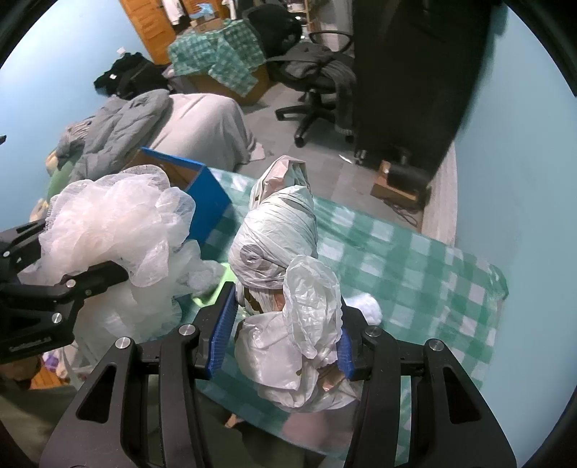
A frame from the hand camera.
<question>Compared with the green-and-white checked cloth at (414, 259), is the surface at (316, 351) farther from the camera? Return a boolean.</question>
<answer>false</answer>
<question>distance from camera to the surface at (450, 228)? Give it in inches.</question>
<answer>24.3 inches</answer>
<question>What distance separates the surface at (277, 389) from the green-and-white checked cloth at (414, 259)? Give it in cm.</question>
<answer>31.5 centimeters</answer>
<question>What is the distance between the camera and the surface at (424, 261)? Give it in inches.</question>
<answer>11.9 inches</answer>
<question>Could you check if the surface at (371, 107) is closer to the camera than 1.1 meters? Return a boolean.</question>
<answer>true</answer>
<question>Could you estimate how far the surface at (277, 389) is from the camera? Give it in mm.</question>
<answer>83 millimeters</answer>
